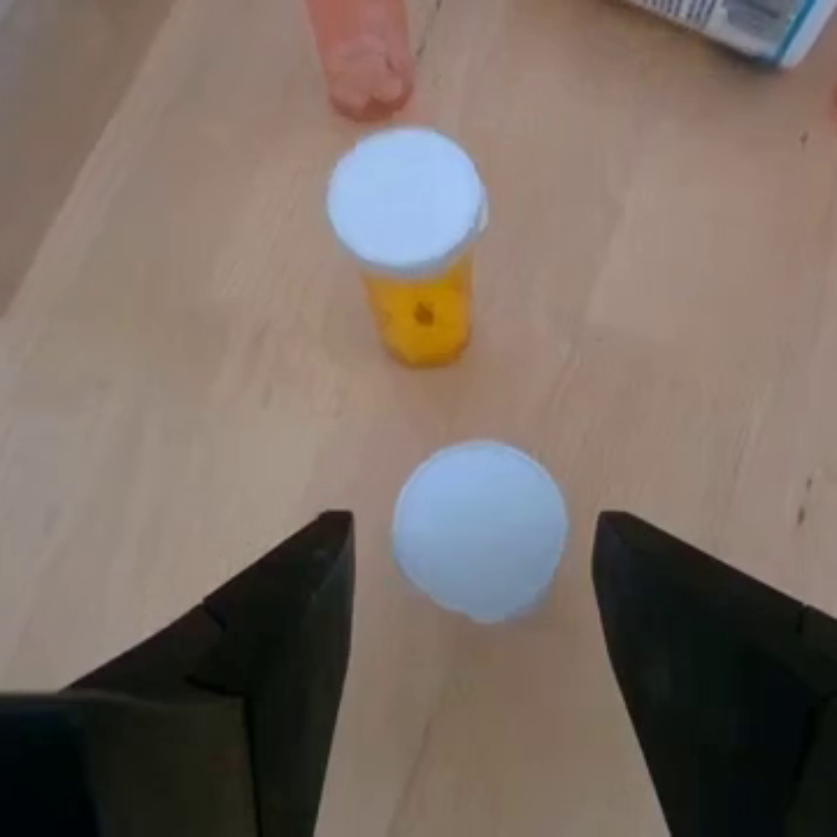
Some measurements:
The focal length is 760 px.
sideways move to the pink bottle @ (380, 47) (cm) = left by 1.5
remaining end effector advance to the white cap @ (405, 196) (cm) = 3.3
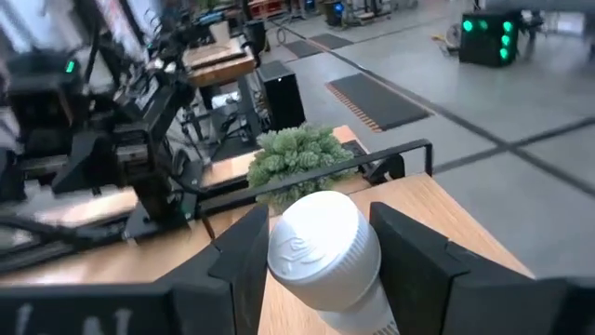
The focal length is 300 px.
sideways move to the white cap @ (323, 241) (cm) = left by 0.3
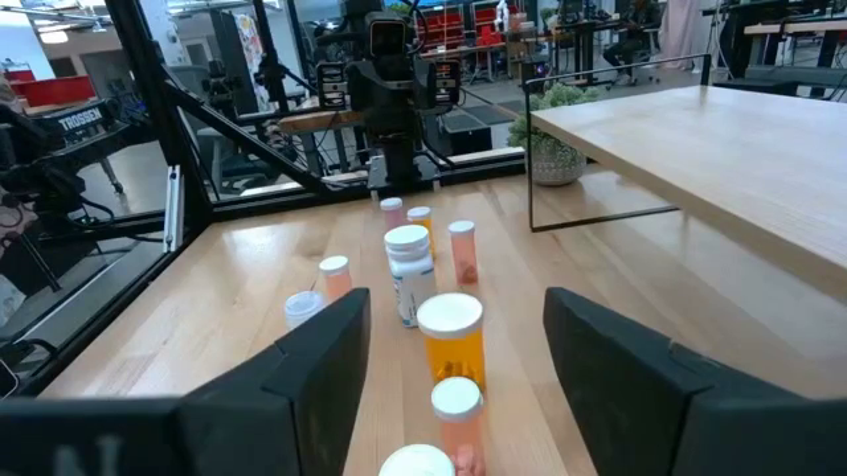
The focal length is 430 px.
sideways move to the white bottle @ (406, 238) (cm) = left by 2.3
